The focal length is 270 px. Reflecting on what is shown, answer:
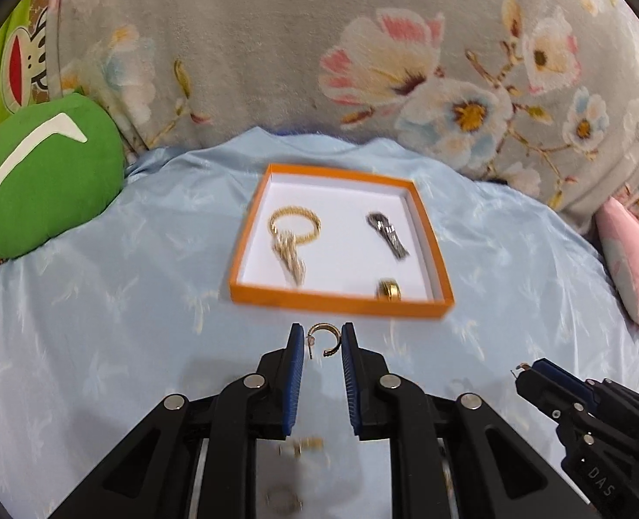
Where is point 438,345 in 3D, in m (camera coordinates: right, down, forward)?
(0.112, 0.081, 0.224)

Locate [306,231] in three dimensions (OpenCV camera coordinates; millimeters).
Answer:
(-15, -33, 309)

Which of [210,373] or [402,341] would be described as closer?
[210,373]

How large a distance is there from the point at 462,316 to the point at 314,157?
0.282 m

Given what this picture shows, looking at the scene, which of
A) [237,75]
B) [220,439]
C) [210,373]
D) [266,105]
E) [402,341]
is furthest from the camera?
[266,105]

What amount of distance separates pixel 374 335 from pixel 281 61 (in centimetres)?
38.4

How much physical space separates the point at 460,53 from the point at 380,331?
1.364 feet

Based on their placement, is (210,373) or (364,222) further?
(364,222)

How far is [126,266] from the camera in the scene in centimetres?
23.6

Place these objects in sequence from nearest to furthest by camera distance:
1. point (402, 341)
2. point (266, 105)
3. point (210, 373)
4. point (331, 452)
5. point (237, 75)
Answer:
point (331, 452)
point (210, 373)
point (402, 341)
point (237, 75)
point (266, 105)

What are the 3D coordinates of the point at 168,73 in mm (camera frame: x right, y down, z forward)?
(-241, -296, 295)

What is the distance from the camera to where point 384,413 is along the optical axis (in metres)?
0.069

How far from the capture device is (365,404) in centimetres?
7.2

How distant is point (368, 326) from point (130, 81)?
0.511 meters

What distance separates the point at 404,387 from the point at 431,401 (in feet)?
0.034

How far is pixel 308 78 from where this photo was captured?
13.20 inches

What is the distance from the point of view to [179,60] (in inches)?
11.03

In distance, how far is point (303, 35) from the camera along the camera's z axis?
27.6 cm

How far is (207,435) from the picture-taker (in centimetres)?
6.4

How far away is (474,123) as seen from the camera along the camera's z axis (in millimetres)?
363

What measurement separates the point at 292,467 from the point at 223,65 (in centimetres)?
47.7

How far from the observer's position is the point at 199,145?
1.336ft

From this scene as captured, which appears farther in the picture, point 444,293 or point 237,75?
point 237,75
